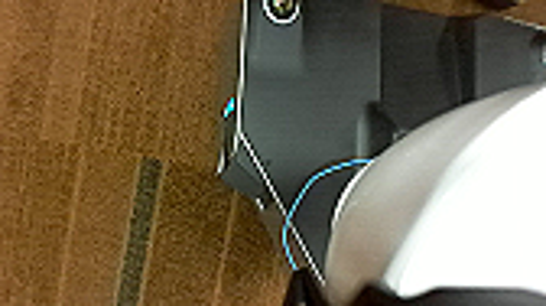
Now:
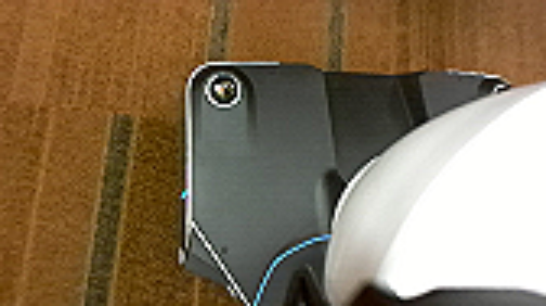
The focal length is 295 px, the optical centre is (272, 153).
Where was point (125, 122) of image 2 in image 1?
[154, 165]
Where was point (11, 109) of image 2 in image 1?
[42, 147]
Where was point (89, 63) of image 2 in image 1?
[119, 102]
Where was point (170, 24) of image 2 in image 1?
[204, 62]
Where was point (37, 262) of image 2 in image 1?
[70, 292]
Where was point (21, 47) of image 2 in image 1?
[49, 81]
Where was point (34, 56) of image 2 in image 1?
[63, 92]
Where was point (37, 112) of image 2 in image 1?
[67, 151]
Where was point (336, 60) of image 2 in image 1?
hidden
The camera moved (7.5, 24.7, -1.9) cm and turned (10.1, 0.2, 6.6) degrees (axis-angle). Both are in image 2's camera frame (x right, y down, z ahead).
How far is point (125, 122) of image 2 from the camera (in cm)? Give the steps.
Match in image 1: (154, 165)
Lens distortion: small
Corrected for the turn = (154, 165) rotated by (-10.1, -0.2, -6.6) degrees = (155, 232)
Disparity in y = 232 − 122 = 110 px
Pixels from centre = 232 − 153 = 79 px
Depth = (focal length × move down − pixels from centre × move ahead) ÷ disparity = (295 × 24.7 − 79 × (-1.9)) ÷ 110 = (7286.5 − (-150.1)) ÷ 110 = 7436.6 ÷ 110 = 67.6 cm
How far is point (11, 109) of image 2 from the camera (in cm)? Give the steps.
Match in image 1: (42, 147)
Lens distortion: small
Corrected for the turn = (42, 147) rotated by (-10.1, -0.2, -6.6) degrees = (40, 227)
Disparity in y = 227 − 109 = 118 px
Pixels from centre = 227 − 153 = 74 px
Depth = (focal length × move down − pixels from centre × move ahead) ÷ disparity = (295 × 24.7 − 74 × (-1.9)) ÷ 118 = (7286.5 − (-140.6)) ÷ 118 = 7427.1 ÷ 118 = 62.9 cm
